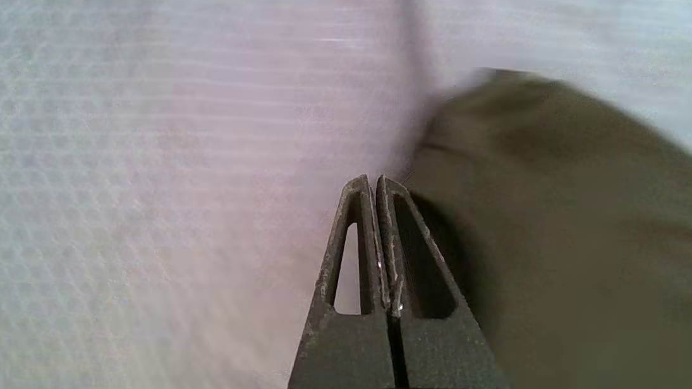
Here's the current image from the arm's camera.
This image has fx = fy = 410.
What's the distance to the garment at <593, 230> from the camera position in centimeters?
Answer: 17.2
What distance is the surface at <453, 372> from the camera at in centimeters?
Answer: 7.1
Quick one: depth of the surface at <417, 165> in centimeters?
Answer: 17.3
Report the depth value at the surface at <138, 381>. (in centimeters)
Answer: 16.7
